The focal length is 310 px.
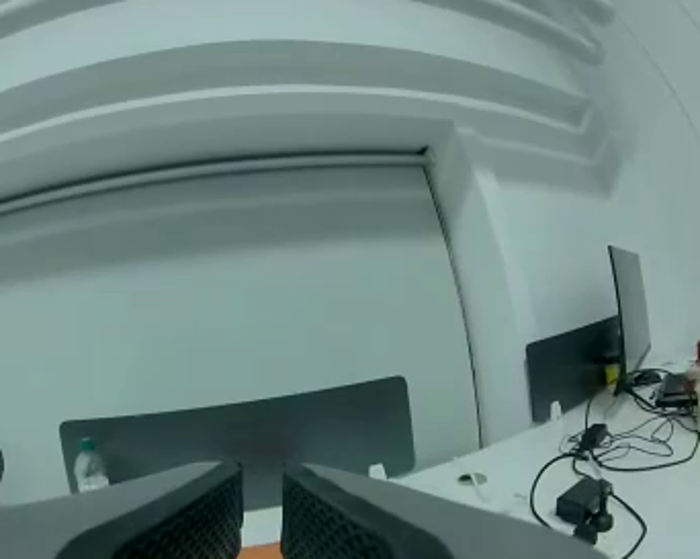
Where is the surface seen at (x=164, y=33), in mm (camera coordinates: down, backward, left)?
(-836, -771, 538)

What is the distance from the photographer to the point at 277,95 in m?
0.935

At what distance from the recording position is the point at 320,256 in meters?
1.069

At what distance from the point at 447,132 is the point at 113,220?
1.279 metres

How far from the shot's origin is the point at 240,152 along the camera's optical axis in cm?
104.3

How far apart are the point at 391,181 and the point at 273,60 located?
623 mm

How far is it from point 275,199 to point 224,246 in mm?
254

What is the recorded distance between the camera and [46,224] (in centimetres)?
77.6

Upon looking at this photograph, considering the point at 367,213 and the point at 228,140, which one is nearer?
the point at 228,140

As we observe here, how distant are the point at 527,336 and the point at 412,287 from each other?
1.371 feet

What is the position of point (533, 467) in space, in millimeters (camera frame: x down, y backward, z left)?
(416, -644, -453)

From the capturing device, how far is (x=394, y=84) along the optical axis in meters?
1.153

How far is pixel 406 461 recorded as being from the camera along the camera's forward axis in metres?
0.716

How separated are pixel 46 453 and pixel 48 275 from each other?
2.030ft

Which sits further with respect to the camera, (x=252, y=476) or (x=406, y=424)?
(x=406, y=424)

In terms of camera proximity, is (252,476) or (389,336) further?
(389,336)

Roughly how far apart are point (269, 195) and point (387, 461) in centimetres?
91.4

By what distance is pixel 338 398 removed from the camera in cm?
69.0

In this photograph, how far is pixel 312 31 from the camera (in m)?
0.937

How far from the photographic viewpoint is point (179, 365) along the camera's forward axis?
81.9cm

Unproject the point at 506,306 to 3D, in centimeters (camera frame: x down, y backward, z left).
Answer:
(7.9, -103.8, -52.2)
